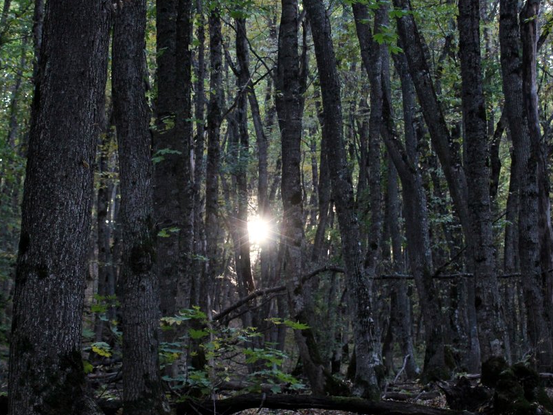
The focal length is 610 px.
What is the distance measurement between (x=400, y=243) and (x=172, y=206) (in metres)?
13.0

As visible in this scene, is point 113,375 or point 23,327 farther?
point 113,375

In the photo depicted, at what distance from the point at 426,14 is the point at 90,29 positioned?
646 inches

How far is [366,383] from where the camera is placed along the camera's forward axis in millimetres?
9591

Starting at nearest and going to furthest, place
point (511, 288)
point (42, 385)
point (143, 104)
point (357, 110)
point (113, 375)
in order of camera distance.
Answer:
point (42, 385)
point (143, 104)
point (113, 375)
point (357, 110)
point (511, 288)

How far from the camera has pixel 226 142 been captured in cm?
2695

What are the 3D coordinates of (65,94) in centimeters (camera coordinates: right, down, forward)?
(-157, -84, 448)

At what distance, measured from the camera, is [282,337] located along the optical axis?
719 inches

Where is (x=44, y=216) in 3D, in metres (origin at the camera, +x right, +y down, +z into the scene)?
(-1.68, 0.06, 4.33)

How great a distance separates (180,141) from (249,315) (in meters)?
15.0

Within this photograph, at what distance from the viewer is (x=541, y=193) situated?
13.9m

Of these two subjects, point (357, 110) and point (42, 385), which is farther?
point (357, 110)

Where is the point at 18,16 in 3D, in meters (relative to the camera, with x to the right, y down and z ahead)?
(-6.30, -4.66, 14.73)

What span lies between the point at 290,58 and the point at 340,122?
1531 millimetres

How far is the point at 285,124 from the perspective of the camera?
10.6m

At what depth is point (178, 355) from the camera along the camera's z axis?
812 cm

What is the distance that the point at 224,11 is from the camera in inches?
462

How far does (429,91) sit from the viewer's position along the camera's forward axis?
42.8 feet

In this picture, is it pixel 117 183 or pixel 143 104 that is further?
pixel 117 183

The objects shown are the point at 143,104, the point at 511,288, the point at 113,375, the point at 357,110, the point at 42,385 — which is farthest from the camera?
the point at 511,288

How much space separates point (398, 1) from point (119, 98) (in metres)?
8.61

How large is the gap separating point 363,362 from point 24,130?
76.8 feet

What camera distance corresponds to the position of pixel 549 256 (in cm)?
1475
